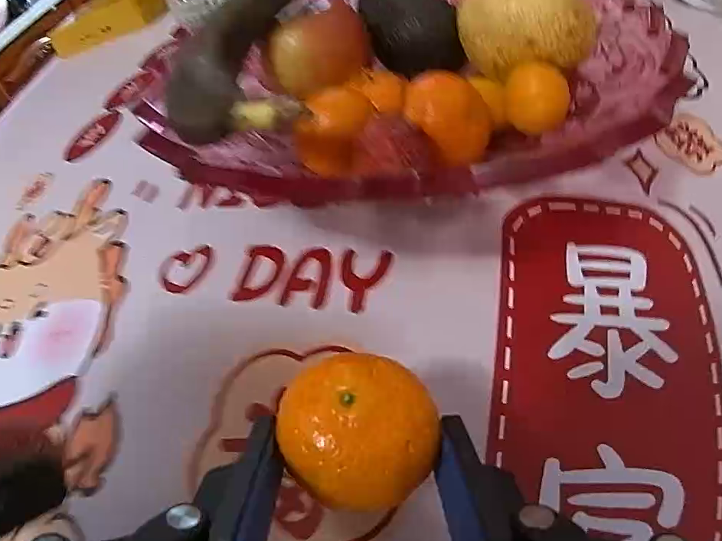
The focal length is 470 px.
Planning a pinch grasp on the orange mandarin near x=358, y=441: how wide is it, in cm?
The real-world width of the orange mandarin near x=358, y=441 is close to 4.1 cm.
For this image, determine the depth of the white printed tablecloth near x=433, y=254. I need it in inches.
From the viewpoint of this photo, the white printed tablecloth near x=433, y=254 is 7.8 in away.
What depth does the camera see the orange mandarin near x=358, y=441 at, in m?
Measured from the camera, the orange mandarin near x=358, y=441 is 0.100 m away.
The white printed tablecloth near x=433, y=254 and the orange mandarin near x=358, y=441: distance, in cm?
The distance from the white printed tablecloth near x=433, y=254 to the orange mandarin near x=358, y=441 is 11.6 cm.
